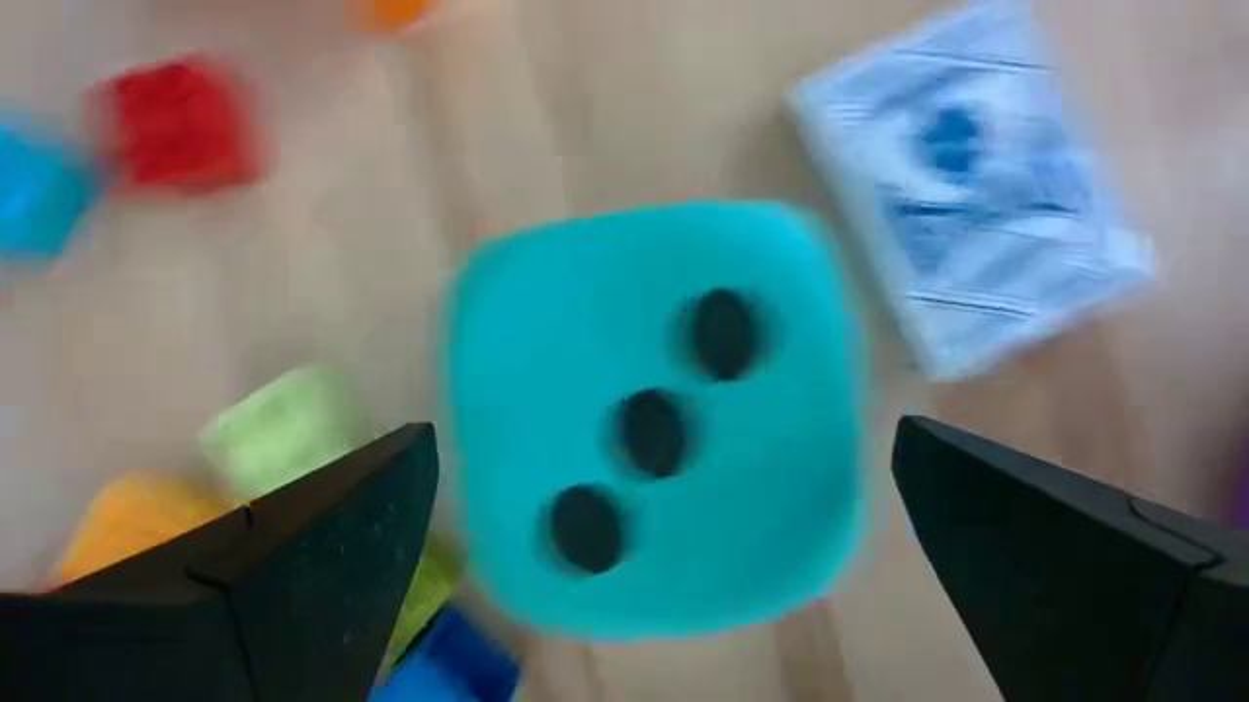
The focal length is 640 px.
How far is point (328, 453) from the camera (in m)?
0.18
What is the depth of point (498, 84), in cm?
19.5
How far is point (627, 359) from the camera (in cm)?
11.6
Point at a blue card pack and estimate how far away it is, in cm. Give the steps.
Location: (957, 162)
Opposite edges: (896, 37), (1050, 334)
Size in pixels = sqrt((1050 - 896)^2 + (334 - 37)^2) = 335 px
Actual size ≈ 9.3 cm
Depth = focal length * actual size / size in pixels = 640 * 9.3 / 335 = 17.8 cm
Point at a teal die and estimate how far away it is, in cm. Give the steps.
Location: (656, 353)
Opposite edges: (638, 211), (682, 632)
Size in pixels = sqrt((682 - 638)^2 + (632 - 211)^2) = 423 px
Actual size ≈ 7.9 cm
Depth = focal length * actual size / size in pixels = 640 * 7.9 / 423 = 12.0 cm
